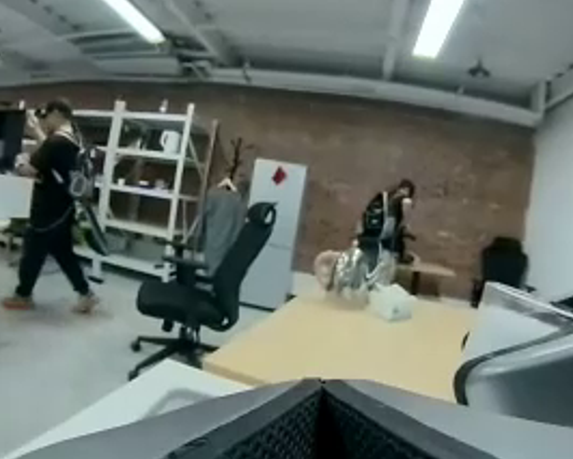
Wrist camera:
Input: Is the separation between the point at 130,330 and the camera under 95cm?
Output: no
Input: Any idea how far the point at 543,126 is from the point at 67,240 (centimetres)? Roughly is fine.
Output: ~477cm
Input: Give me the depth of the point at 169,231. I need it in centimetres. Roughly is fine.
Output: Around 328cm.
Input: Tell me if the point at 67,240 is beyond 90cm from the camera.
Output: yes
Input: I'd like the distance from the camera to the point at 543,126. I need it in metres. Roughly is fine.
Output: 2.95m, roughly.
